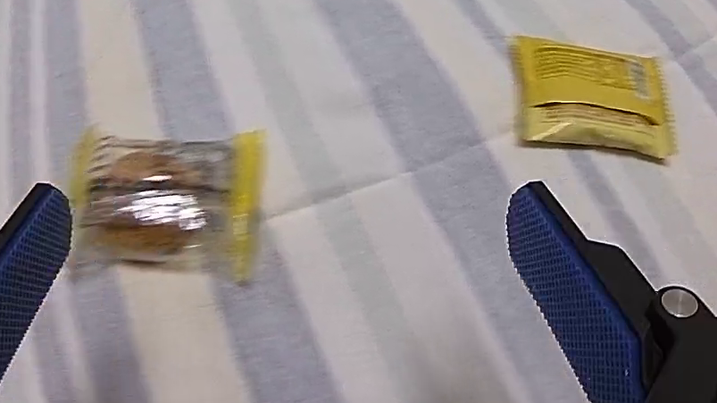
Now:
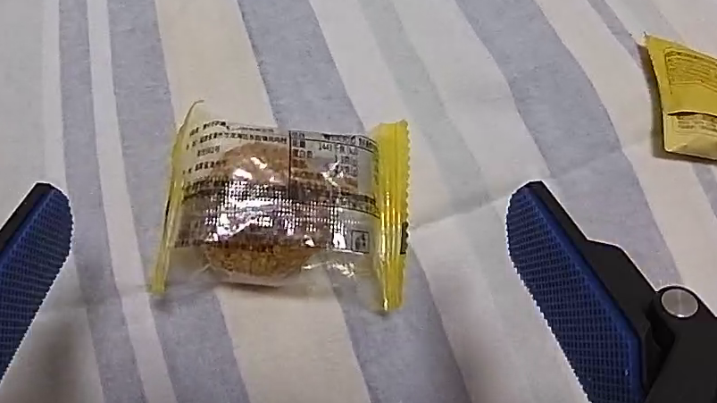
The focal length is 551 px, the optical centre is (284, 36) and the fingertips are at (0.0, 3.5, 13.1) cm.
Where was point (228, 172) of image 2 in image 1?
[113, 172]
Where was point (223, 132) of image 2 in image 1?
[113, 143]
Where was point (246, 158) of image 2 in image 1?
[129, 162]
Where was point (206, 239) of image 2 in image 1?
[96, 222]
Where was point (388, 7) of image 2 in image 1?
[268, 37]
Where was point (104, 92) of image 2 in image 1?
[40, 124]
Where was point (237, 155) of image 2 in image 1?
[123, 160]
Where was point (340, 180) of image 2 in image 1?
[202, 176]
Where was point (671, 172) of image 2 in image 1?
[540, 159]
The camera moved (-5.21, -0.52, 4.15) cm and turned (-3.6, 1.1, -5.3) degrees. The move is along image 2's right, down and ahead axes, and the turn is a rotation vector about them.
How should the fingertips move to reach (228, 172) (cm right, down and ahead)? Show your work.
Match in image 1: (113, 172)
Lens distortion: too large to triangulate
Depth ≈ 13.7 cm
Right of the camera = (x − centre x) × depth ÷ focal length = (228 − 284) × 13.7 ÷ 551 = -1.4 cm
Down from the camera = (y − centre y) × depth ÷ focal length = (172 − 36) × 13.7 ÷ 551 = 3.4 cm
Offset = (right, down, depth) − fingertips = (-1.4, 3.4, 13.7) − (0.0, 3.5, 13.1) = (-1.4, -0.1, 0.6) cm
Between the fingers? maybe
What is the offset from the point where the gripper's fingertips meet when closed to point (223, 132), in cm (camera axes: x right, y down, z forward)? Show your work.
Match in image 1: (113, 143)
Lens distortion: too large to triangulate
Depth ≈ 14.6 cm
Right of the camera = (x − centre x) × depth ÷ focal length = (223 − 284) × 14.6 ÷ 551 = -1.6 cm
Down from the camera = (y − centre y) × depth ÷ focal length = (132 − 36) × 14.6 ÷ 551 = 2.5 cm
Offset = (right, down, depth) − fingertips = (-1.6, 2.5, 14.6) − (0.0, 3.5, 13.1) = (-1.6, -1.0, 1.5) cm
Between the fingers? no
